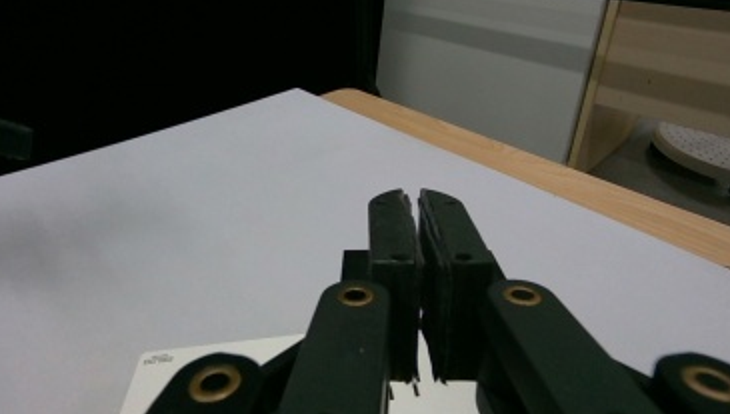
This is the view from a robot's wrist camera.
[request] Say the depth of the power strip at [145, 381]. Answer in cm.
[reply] 22.2
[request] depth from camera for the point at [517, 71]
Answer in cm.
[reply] 140.8
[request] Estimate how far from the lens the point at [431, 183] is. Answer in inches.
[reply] 16.4
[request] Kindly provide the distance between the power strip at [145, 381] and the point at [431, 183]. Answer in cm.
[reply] 28.3
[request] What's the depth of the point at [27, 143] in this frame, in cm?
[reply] 31.7
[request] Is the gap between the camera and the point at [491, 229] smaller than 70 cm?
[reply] yep
